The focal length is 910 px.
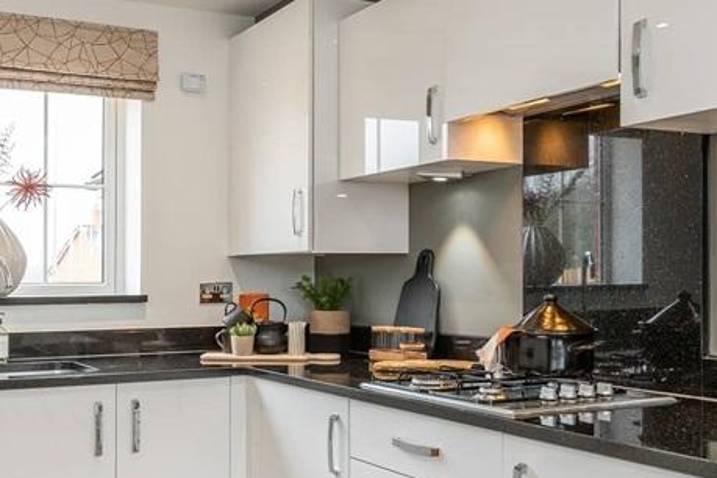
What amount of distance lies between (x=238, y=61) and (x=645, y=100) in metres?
2.00

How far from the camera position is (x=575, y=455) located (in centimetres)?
183

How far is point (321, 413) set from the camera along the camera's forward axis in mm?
2683

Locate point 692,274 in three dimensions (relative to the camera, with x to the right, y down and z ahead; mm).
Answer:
(841, 94, 2438)

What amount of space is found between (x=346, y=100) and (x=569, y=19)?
1.06 metres

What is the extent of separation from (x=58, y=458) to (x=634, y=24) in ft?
6.62

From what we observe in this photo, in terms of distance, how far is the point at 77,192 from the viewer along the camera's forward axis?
3.59 m

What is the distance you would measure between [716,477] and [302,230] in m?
1.93

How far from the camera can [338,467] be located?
8.52ft

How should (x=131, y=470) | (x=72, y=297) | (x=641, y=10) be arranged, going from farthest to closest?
(x=72, y=297) → (x=131, y=470) → (x=641, y=10)

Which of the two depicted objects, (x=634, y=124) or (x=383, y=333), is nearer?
(x=634, y=124)

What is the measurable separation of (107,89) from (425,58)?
1.36 meters

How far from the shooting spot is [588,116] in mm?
2753

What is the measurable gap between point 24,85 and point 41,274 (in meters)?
0.73

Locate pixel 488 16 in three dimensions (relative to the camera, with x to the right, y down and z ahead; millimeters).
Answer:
(350, -616, 2627)

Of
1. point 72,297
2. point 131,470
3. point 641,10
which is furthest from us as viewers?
point 72,297

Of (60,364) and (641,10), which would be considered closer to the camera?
(641,10)

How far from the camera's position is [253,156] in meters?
3.61

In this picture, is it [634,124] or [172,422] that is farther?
[172,422]

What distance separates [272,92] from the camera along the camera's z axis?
137 inches

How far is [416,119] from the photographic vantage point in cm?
291

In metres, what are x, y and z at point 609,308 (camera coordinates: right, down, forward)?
(0.70, 0.20, 2.66)

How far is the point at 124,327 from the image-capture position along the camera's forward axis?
3549 millimetres
